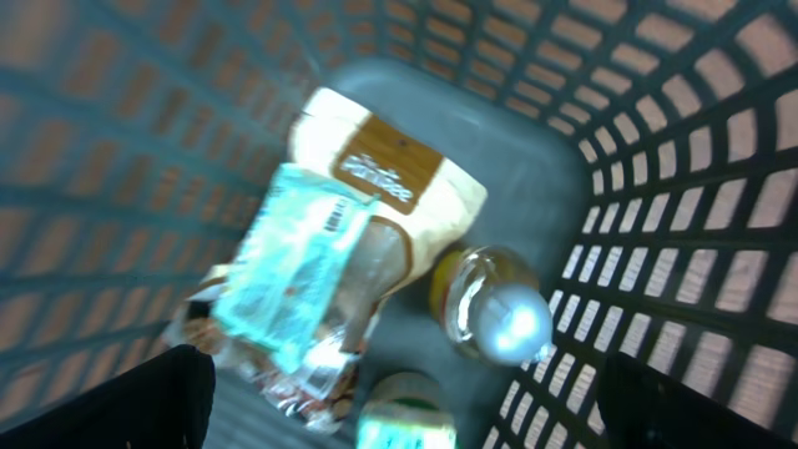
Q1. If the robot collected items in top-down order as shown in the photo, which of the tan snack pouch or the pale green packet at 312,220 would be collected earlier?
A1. the tan snack pouch

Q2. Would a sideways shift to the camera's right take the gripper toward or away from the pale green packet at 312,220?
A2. away from

